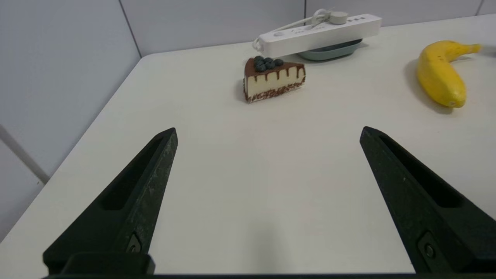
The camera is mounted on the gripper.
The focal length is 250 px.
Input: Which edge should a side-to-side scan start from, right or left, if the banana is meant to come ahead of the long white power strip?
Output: right
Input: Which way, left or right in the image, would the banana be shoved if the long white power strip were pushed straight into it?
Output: right
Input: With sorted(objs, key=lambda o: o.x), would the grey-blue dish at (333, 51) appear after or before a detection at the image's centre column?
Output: after
